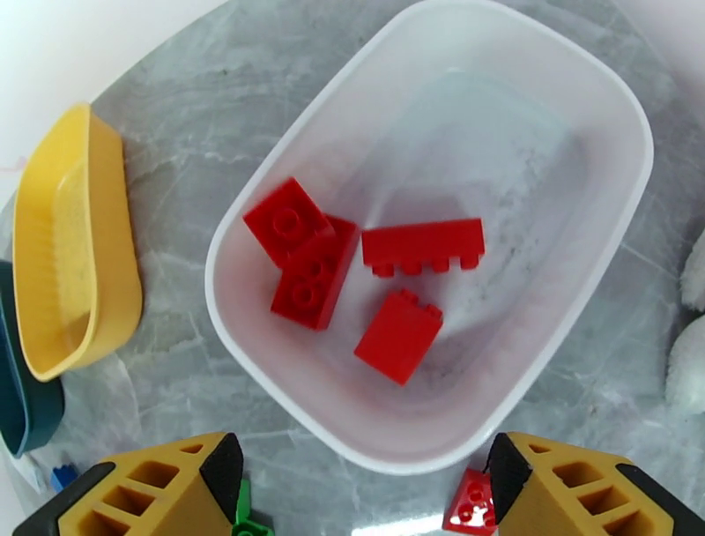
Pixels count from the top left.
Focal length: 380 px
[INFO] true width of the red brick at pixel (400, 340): 0.032 meters
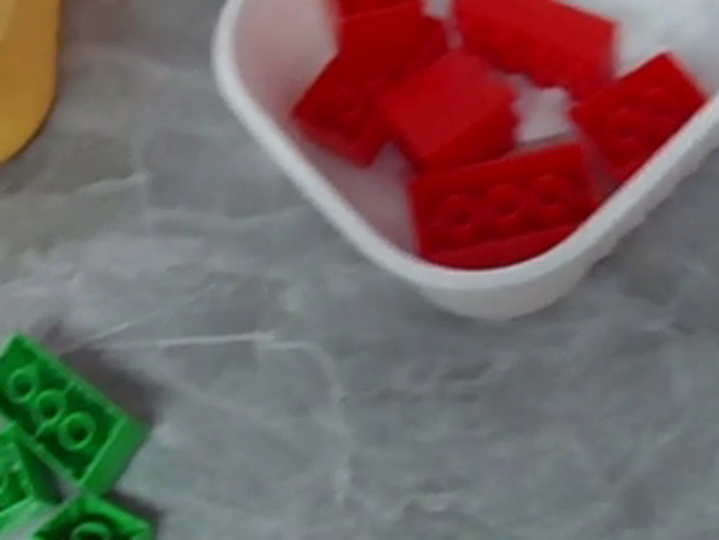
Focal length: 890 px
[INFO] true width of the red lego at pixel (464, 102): 0.046 meters
